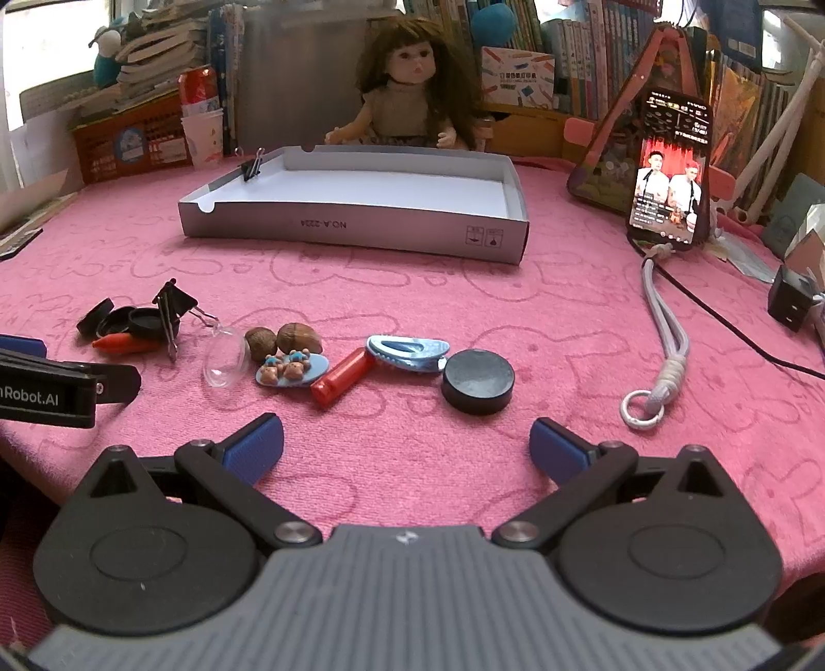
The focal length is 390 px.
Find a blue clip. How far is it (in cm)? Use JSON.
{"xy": [408, 352], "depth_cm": 18.2}
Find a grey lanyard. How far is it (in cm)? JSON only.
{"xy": [670, 373], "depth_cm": 16.9}
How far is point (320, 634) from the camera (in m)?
0.035
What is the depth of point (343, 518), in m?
0.128
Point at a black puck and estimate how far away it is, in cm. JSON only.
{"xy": [478, 381], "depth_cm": 17.0}
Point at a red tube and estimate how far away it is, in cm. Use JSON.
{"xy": [343, 385], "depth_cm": 17.3}
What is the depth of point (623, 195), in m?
0.383
